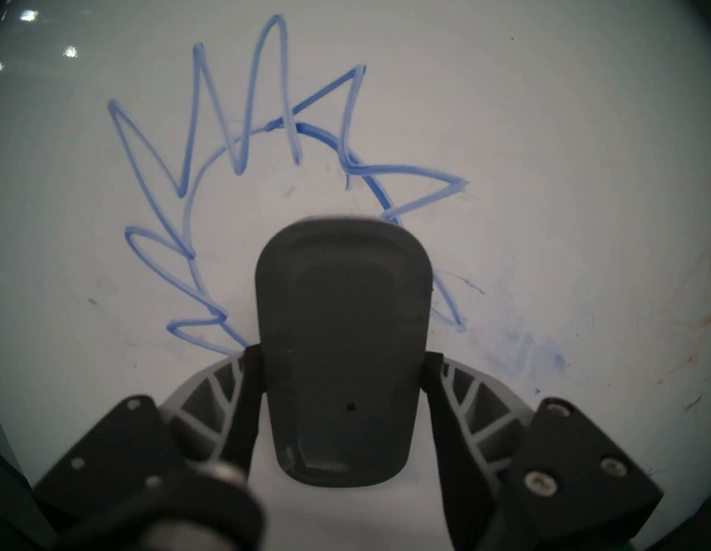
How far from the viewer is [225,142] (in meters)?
0.11

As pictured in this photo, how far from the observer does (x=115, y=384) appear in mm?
148

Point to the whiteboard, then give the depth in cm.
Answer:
[551,143], 10.9 cm

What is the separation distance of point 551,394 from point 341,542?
166 millimetres

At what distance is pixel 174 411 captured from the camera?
6.8cm

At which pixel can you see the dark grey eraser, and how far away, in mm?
(341, 346), 102 mm

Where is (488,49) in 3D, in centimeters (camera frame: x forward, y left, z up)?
(10.1, -5.1, 8.6)

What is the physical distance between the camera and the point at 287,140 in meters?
0.11

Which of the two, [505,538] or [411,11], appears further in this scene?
[411,11]

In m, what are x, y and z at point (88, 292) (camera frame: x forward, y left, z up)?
(0.134, 0.138, -0.009)

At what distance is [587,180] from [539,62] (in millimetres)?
51

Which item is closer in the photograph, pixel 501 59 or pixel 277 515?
pixel 501 59

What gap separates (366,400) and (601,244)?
0.12 m

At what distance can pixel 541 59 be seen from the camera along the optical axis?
0.10 metres

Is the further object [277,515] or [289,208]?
[277,515]

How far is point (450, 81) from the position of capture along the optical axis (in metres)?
0.10

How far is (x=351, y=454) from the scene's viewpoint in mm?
117

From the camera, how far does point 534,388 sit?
138mm

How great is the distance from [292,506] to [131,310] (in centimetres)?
14.8
